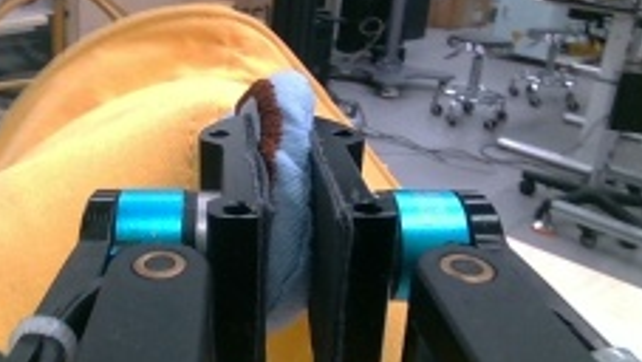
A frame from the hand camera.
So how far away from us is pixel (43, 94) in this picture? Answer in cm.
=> Roughly 17.9 cm from the viewpoint.
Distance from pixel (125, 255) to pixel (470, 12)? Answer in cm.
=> 600.0 cm
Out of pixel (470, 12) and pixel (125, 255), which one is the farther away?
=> I'd go with pixel (470, 12).
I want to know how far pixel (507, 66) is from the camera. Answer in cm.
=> The camera is 434.3 cm from pixel (507, 66).
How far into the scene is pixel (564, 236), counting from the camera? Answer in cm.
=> 224.5 cm.
